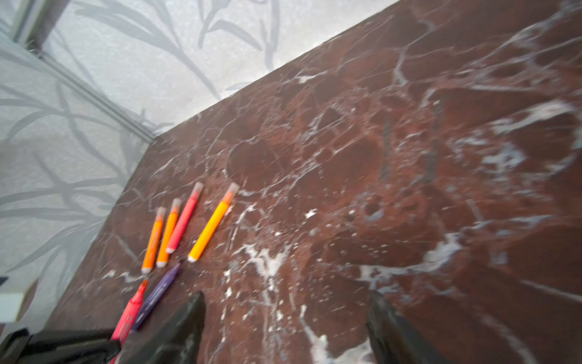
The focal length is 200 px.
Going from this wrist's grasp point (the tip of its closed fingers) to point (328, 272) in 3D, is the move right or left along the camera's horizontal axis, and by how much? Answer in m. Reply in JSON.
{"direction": "right", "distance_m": 0.048}

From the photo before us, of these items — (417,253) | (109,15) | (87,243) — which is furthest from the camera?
(87,243)

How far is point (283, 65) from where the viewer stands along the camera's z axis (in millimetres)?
508

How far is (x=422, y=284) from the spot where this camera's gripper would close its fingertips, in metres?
0.14

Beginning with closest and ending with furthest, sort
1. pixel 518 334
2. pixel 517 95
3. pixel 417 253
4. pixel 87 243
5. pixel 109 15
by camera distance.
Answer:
pixel 518 334
pixel 417 253
pixel 517 95
pixel 109 15
pixel 87 243

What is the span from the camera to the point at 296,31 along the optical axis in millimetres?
485

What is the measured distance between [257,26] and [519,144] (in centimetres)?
52.2

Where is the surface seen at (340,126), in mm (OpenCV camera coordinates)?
(85, -80, 306)

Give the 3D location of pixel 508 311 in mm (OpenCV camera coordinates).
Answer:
(154, 81, 139)

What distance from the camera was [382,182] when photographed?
0.23 m

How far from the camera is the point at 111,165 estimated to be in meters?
0.73

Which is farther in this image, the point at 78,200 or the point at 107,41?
the point at 78,200

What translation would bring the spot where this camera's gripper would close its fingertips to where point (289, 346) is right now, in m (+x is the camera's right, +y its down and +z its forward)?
(0.007, 0.097, 0.104)

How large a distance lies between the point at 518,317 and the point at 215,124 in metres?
0.59

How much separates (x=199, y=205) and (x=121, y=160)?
1.885 ft

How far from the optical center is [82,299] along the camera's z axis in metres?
0.47

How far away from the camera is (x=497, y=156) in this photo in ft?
0.61

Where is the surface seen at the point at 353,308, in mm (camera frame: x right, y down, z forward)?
(64, 107, 186)

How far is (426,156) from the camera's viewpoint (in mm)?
219

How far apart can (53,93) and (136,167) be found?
11.59 inches

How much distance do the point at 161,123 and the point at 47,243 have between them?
1.543ft

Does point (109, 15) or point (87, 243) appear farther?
point (87, 243)

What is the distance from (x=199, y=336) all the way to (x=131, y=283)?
1.364 feet

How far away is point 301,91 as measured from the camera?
0.41 metres

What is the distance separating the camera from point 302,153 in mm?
321

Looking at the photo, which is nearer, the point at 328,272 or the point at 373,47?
the point at 328,272

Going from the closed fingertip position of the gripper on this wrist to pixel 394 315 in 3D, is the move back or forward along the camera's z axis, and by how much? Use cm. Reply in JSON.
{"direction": "back", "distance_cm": 1.9}
